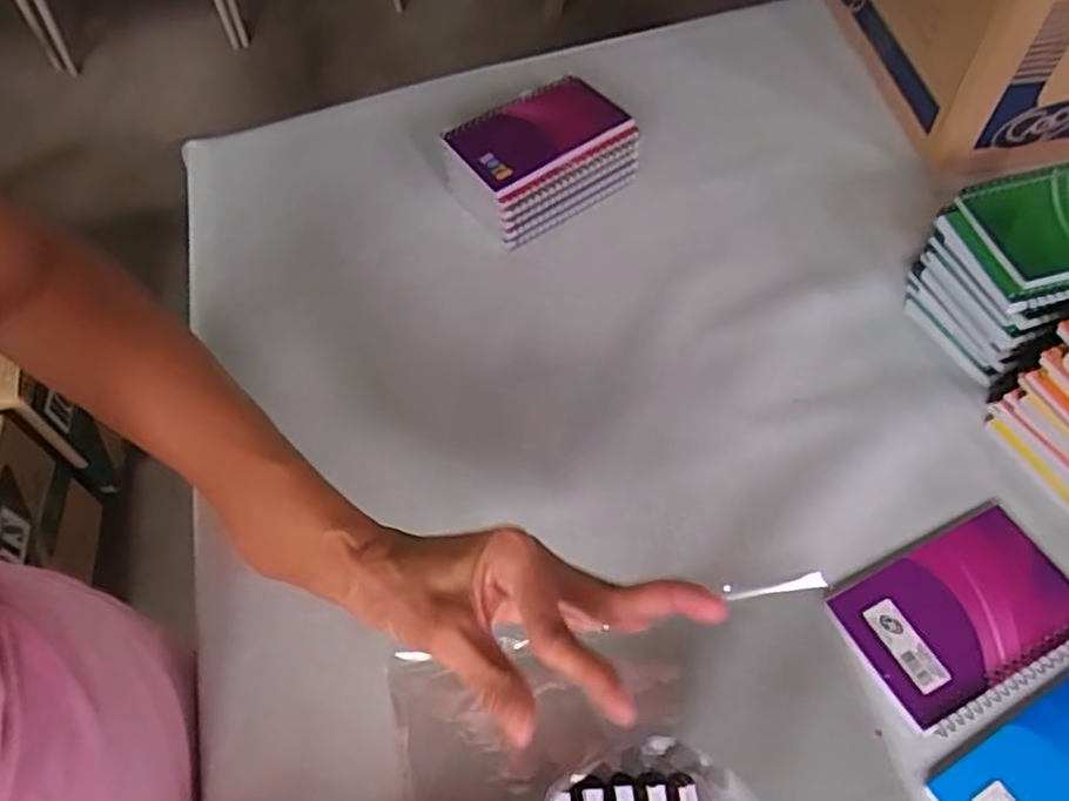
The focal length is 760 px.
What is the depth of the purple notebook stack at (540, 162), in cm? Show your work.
Endpoints: (459, 200), (630, 114)
True size ≈ 15.3 cm
Apparent size = √((630 - 459)² + (200 - 114)²) = 191 px
Depth = focal length × true size / apparent size = 760 × 15.3 / 191 = 60.9 cm
